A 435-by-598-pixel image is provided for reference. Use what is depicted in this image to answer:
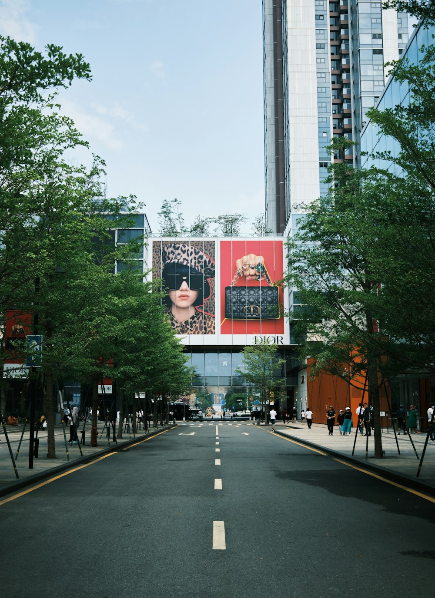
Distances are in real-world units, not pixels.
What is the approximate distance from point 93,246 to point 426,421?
79.5 feet

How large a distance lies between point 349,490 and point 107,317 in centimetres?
934

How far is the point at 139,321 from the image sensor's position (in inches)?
1072

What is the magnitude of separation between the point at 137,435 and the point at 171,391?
89.7 ft

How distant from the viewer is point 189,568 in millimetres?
6539

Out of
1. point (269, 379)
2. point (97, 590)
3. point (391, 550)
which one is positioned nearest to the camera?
point (97, 590)

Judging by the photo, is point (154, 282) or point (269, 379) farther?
point (269, 379)

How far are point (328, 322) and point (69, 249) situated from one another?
12.9m

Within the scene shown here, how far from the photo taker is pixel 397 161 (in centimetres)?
1294

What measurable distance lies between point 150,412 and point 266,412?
1757 centimetres

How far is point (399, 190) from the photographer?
14.1m

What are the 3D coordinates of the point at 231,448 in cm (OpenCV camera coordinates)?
(58, 629, 2612)

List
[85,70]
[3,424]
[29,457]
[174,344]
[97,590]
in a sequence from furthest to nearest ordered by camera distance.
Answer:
[174,344] > [29,457] > [3,424] > [85,70] > [97,590]

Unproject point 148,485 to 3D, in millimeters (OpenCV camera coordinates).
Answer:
(-1497, 4051, 13492)

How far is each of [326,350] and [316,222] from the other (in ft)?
15.2

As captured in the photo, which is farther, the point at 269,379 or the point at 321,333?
the point at 269,379

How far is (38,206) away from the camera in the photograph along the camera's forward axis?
1263cm

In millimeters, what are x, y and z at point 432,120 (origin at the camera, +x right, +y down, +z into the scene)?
(4026, -3361, 11656)

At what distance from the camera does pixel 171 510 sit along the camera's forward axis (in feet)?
33.4

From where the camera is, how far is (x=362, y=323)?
68.4 feet

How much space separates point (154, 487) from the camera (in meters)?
13.1

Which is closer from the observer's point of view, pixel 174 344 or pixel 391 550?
pixel 391 550

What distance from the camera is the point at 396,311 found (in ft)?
44.4
